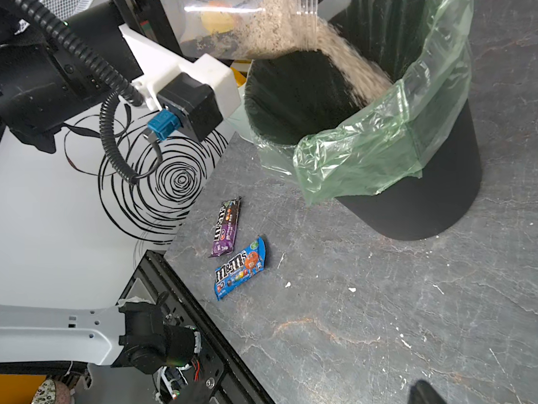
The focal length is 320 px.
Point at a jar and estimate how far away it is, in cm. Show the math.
Location: (241, 12)
Endpoints: (163, 5), (316, 5)
Apparent span = 316 - 163 = 153 px
Real span ≈ 12.1 cm
Depth = focal length · real span / apparent span = 320 · 12.1 / 153 = 25.3 cm
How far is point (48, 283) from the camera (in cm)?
68.7
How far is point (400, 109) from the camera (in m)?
0.221
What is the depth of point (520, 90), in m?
0.424
